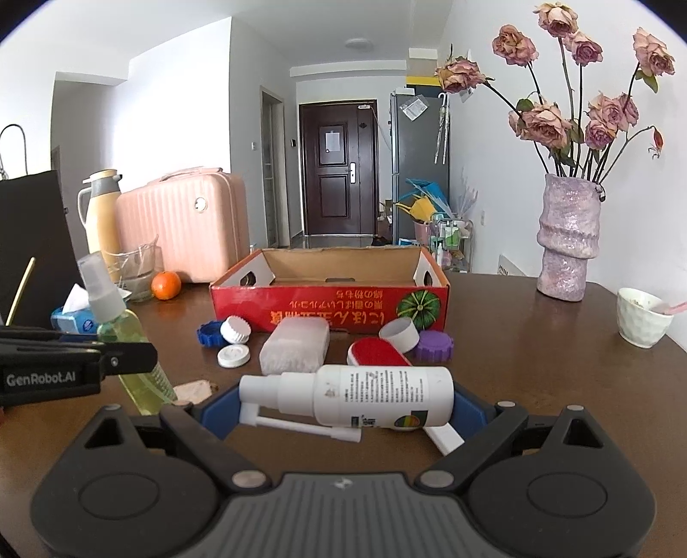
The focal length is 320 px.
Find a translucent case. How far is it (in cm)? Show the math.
Position in the image: (294, 346)
Edge pixels: (262, 346), (329, 343)
Apparent span = √((329 - 262)² + (346 - 343)²) = 67 px
Actual span ≈ 7.4 cm
Depth = focal length × actual span / apparent span = 320 × 7.4 / 67 = 35.3 cm
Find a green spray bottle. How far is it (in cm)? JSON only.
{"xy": [141, 390], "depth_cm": 17.5}
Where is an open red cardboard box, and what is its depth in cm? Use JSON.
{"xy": [331, 301], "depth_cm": 41.7}
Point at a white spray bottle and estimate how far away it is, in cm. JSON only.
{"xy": [365, 399], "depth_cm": 12.1}
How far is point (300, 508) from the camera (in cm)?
4.7
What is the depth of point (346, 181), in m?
4.580
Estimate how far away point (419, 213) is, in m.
2.627
